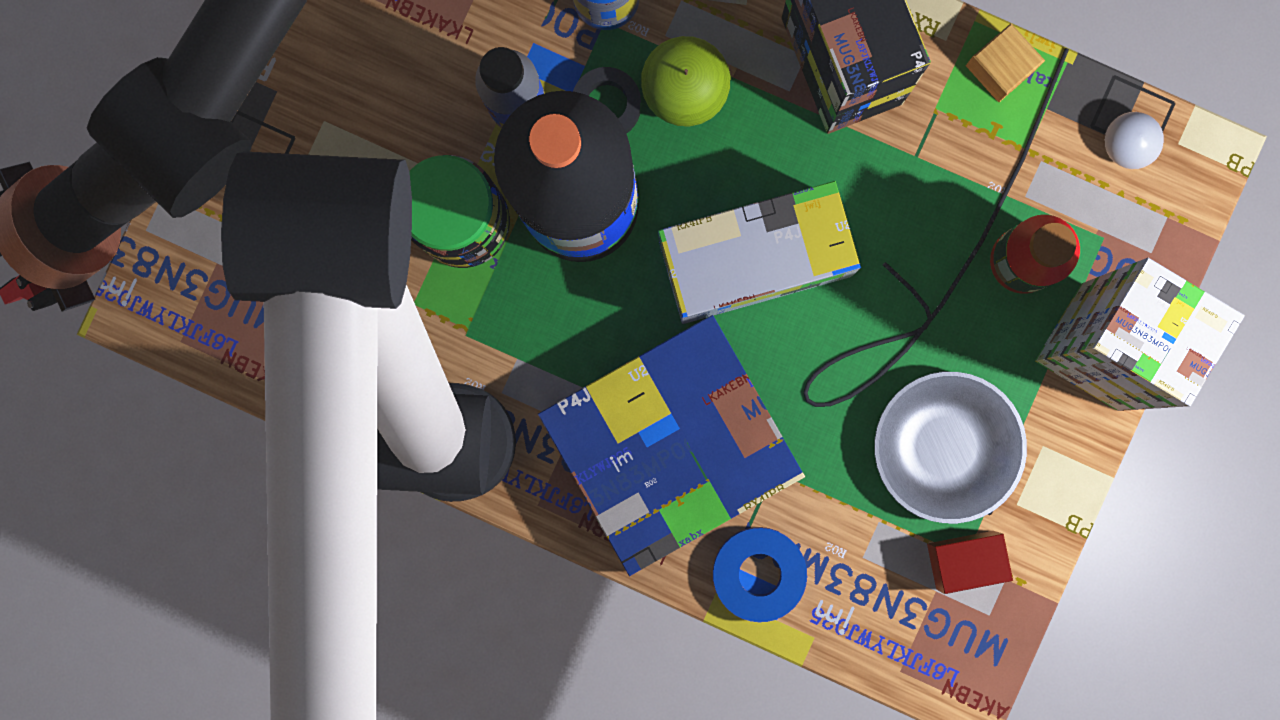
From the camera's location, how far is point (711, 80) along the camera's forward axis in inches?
54.01

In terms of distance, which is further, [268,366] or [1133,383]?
[1133,383]

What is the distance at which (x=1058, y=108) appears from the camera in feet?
4.670

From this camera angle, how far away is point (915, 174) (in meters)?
1.423

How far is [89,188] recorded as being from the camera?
104.3cm

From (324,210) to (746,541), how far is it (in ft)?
2.151

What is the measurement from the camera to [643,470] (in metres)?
1.365

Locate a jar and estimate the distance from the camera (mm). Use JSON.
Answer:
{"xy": [457, 211], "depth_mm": 1308}

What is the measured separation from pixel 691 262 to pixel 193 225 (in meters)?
0.391

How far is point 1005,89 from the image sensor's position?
1387 millimetres

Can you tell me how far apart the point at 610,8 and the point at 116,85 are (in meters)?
0.463

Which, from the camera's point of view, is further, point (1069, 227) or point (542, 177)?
point (1069, 227)

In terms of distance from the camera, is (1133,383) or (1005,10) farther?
(1005,10)

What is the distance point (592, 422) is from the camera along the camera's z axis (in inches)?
53.85

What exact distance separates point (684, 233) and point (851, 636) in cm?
33.2

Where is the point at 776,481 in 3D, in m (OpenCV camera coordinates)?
(0.100, 0.089, 1.363)

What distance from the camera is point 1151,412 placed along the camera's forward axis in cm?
203.2

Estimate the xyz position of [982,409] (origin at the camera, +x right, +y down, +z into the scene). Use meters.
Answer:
(0.258, 0.037, 1.405)
